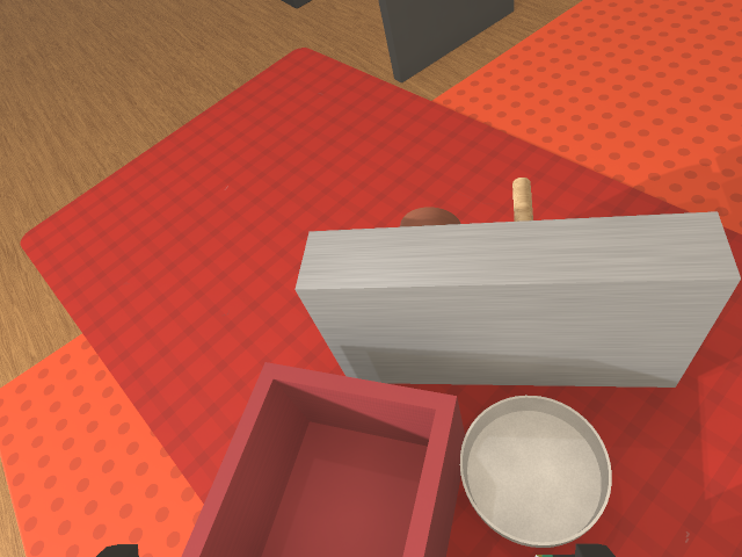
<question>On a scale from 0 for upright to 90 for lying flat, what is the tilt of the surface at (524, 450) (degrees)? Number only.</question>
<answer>90</answer>
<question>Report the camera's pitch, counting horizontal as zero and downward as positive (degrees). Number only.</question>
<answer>52</answer>
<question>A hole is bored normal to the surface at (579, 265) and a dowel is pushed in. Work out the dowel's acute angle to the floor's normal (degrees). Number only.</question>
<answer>0</answer>
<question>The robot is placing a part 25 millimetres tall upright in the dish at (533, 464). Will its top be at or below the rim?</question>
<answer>No</answer>
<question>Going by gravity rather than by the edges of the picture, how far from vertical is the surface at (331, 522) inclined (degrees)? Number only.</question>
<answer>90</answer>
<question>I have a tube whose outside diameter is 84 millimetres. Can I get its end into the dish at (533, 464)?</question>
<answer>No</answer>
